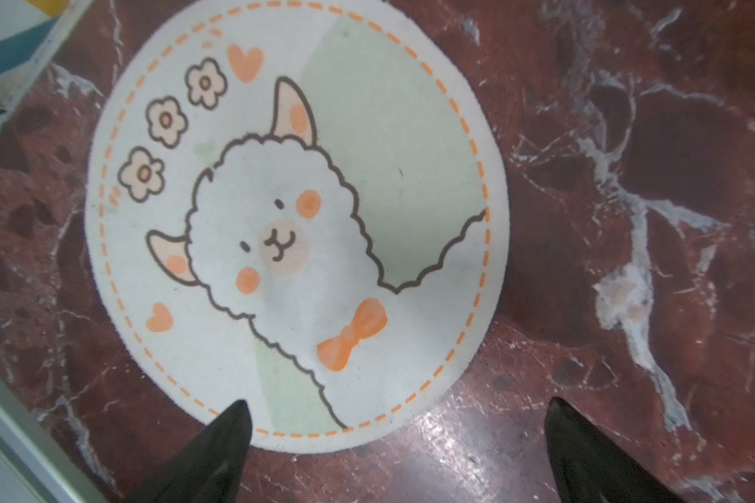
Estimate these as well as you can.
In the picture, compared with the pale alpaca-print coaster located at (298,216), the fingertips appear lower.
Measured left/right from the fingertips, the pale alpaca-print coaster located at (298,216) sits 4.0 cm left.
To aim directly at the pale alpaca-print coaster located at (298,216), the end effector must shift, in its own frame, up.
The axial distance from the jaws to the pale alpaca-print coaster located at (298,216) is 4.9 cm.
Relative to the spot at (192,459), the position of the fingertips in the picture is higher.
